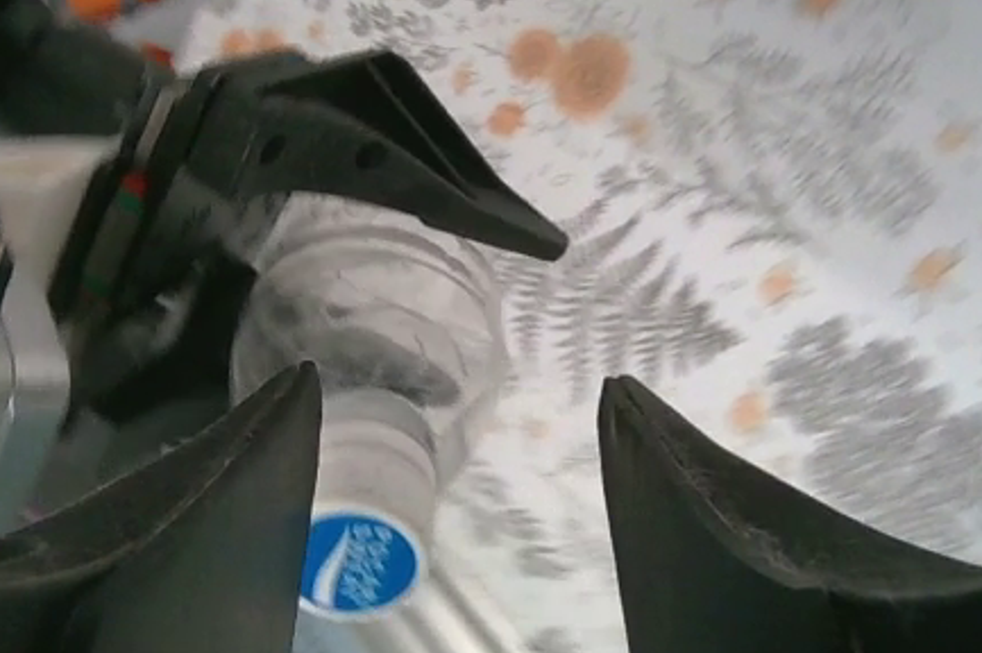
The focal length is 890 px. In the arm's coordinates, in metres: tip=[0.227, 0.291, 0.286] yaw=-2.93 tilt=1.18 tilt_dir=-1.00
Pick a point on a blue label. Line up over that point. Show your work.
Blue label: pixel (361, 563)
Spot straight below the gripper: (920, 415)
Offset right in the picture ≈ -0.028 m
Offset up in the picture ≈ -0.031 m
Picture right, in the arm's axes = (cos(yaw), sin(yaw)) = (cos(-2.93), sin(-2.93)) = (-0.978, -0.210)
Picture up, in the arm's axes = (-sin(yaw), cos(yaw)) = (0.210, -0.978)
Move = offset right × picture right + offset up × picture up = -0.028 × (-0.978, -0.210) + (-0.031) × (0.210, -0.978) = (0.021, 0.036) m
New position = tip + move = (0.227, 0.291) + (0.021, 0.036) = (0.248, 0.327) m
Length of the move = √(0.021² + 0.036²) = 0.042 m
Lined up to begin with (within 0.02 m)? 0.042 ≥ 0.02, so no
